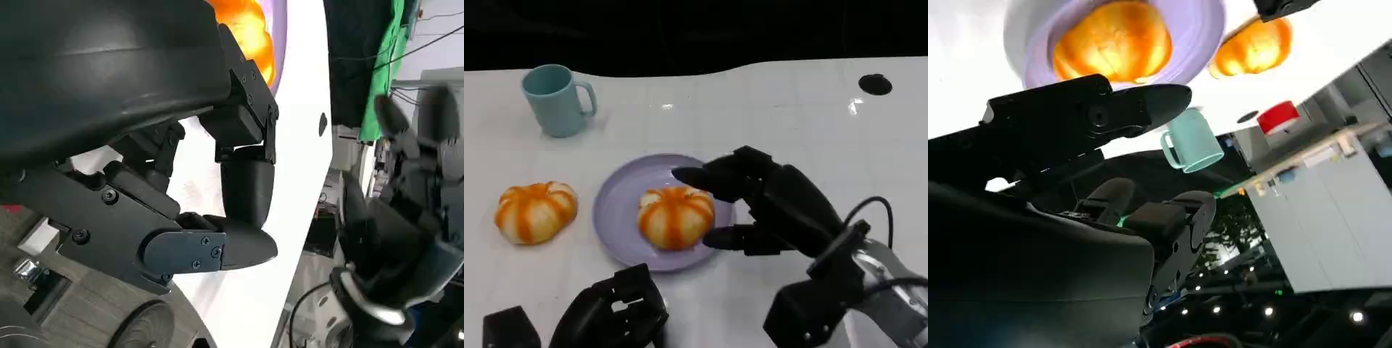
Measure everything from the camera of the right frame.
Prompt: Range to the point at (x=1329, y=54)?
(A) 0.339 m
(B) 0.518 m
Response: B

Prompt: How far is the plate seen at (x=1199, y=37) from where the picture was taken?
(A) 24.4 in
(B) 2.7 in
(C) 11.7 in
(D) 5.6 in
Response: C

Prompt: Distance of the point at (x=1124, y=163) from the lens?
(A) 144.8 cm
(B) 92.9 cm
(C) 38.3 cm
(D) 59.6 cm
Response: B

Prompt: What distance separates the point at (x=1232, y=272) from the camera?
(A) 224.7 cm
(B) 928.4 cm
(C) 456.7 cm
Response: C

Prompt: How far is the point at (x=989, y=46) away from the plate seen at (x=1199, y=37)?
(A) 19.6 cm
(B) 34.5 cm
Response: A

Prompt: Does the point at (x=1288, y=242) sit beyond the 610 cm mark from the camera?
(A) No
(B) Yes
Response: A

